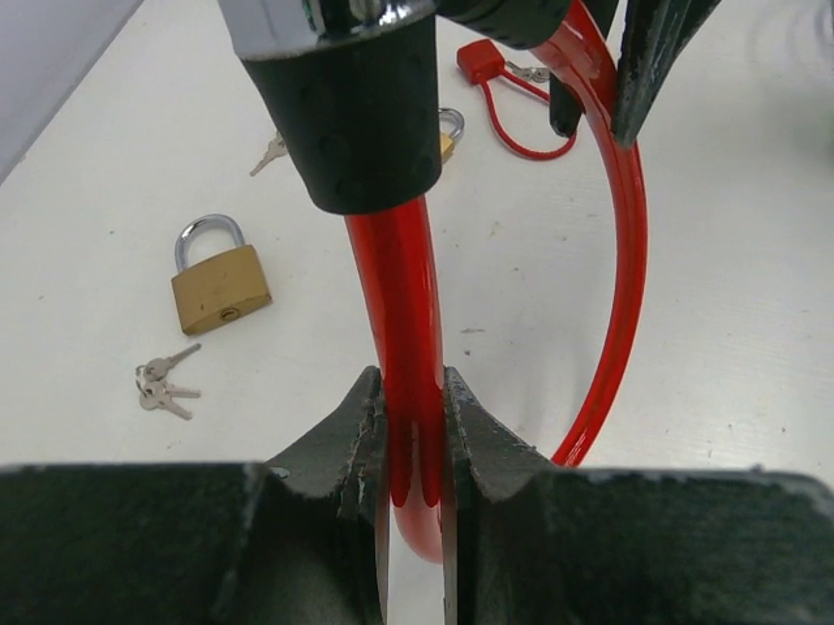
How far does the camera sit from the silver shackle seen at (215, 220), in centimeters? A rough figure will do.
41 cm.
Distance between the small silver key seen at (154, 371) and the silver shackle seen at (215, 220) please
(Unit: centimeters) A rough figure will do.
13 cm.
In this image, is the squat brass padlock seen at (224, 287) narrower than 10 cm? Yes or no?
Yes.
